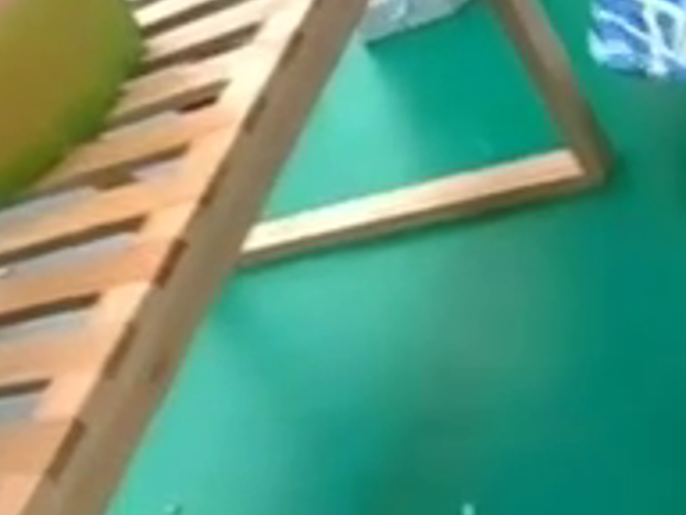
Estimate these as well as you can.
Prompt: the depth at the surface at (30, 327)?
Response: Approximately 28 centimeters.

Prompt: Please report the distance between the lens and the surface at (412, 173).
Response: It's about 58 centimeters away.

Prompt: Is the surface at (409, 323) less than 30 centimeters out from the lens?
Response: No

Prompt: Now find how far the surface at (409, 323) is from the surface at (216, 33).
Response: About 18 centimeters apart.

Prompt: What depth does the camera see the surface at (394, 109) at?
Response: Close to 64 centimeters.

